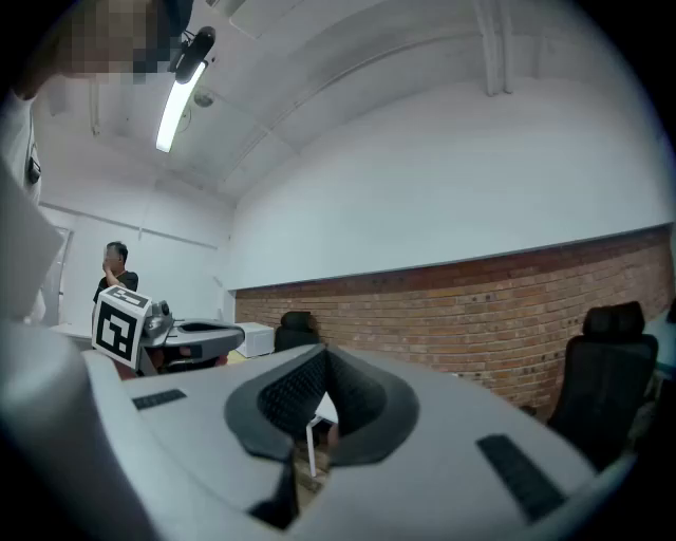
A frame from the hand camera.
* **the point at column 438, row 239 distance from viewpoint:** 80.1cm
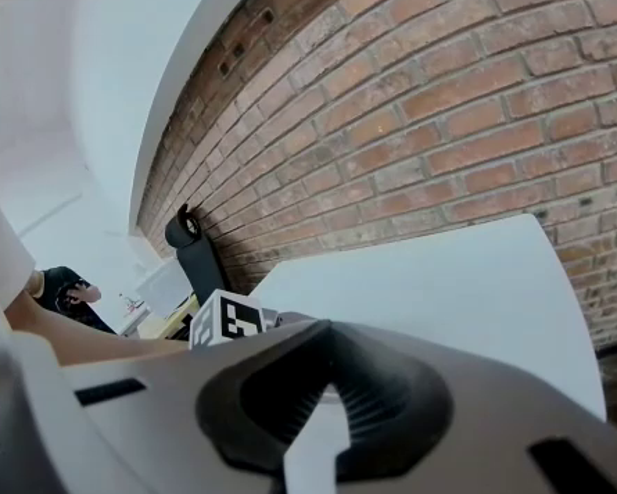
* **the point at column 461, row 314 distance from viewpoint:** 25.3cm
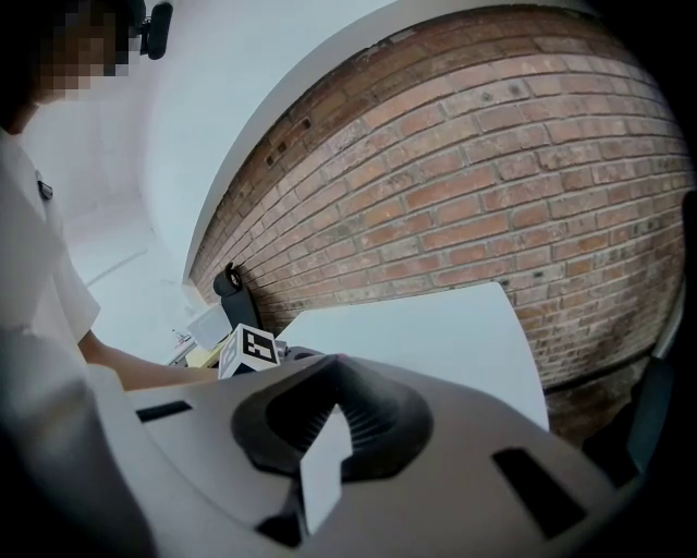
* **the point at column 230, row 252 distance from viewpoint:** 87.1cm
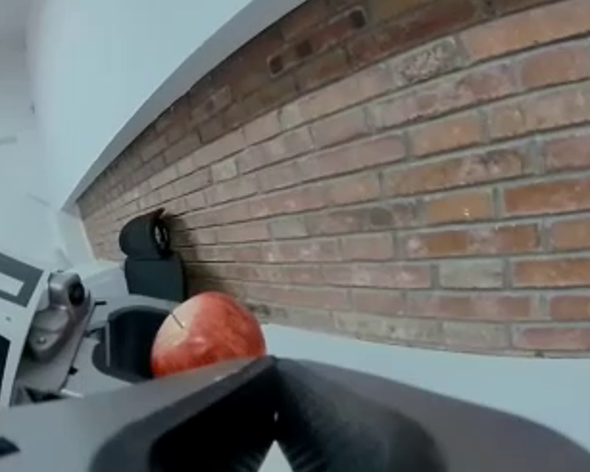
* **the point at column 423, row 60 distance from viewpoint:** 37.6cm
